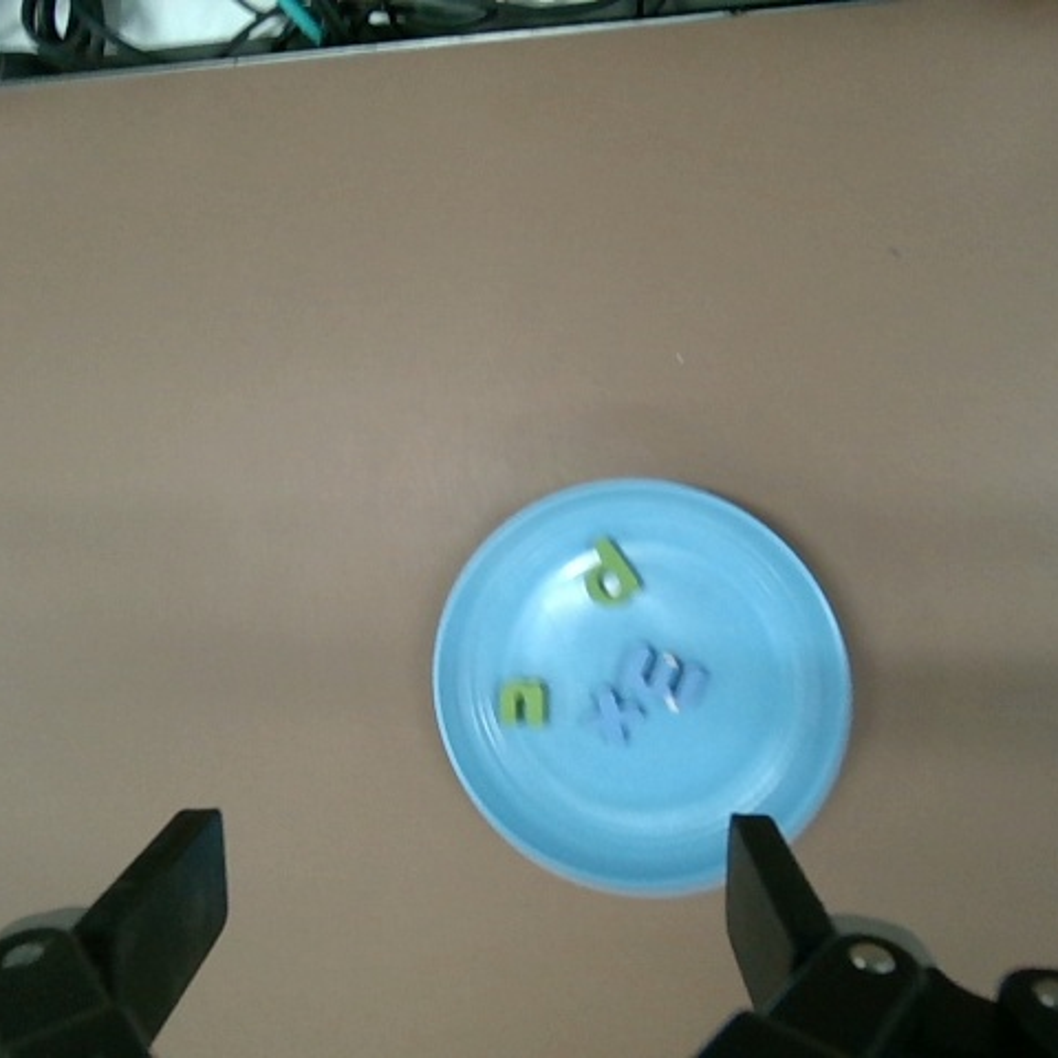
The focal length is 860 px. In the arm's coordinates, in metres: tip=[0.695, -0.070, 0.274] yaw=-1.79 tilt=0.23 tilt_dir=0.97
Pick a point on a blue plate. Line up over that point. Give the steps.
Blue plate: pixel (642, 671)
Going straight down, the gripper lands at: (628, 660)
Offset right in the picture: about 0.007 m
Offset up in the picture: about -0.005 m
Picture right, in the arm's axes = (cos(yaw), sin(yaw)) = (cos(-1.79), sin(-1.79)) = (-0.217, -0.976)
Picture up, in the arm's axes = (-sin(yaw), cos(yaw)) = (0.976, -0.217)
Move = offset right * picture right + offset up * picture up = 0.007 * (-0.217, -0.976) + (-0.005) * (0.976, -0.217) = (-0.006, -0.006) m
Goal = tip + move = (0.695, -0.070) + (-0.006, -0.006) = (0.689, -0.076) m
Length of the move = sqrt((-0.006)^2 + (-0.006)^2) = 0.008 m
Lined up to begin with (within 0.02 m)? 0.008 < 0.02, so yes
